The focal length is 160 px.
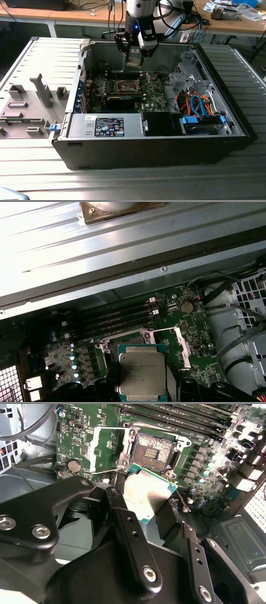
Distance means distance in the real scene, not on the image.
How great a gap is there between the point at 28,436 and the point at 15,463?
47mm

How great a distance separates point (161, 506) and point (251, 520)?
0.181 meters

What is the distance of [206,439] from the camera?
9.32 inches

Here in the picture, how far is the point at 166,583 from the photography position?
7.2 centimetres

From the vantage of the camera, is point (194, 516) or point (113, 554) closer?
point (113, 554)

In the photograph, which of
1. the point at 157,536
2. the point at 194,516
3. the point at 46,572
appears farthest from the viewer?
the point at 194,516

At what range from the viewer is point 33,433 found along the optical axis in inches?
10.00

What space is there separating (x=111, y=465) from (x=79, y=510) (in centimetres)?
17.1

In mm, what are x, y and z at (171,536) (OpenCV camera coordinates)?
(29, 25, 121)

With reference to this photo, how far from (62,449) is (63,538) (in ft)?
0.456

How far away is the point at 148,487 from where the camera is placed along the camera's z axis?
13.9 centimetres

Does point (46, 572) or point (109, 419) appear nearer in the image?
point (46, 572)

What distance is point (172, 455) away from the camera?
0.251m

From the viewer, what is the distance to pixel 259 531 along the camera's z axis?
8.86 inches

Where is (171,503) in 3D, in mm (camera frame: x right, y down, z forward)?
(33, 1, 141)

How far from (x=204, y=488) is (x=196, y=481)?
0.021m

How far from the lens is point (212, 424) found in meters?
0.223

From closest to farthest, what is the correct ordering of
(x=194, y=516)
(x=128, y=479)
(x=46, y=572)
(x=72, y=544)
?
(x=46, y=572), (x=128, y=479), (x=72, y=544), (x=194, y=516)

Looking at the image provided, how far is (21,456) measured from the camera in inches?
10.62

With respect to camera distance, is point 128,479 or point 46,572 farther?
point 128,479

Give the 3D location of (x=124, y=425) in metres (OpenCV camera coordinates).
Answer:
(-0.012, -0.108, 0.229)

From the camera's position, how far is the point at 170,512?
134 millimetres
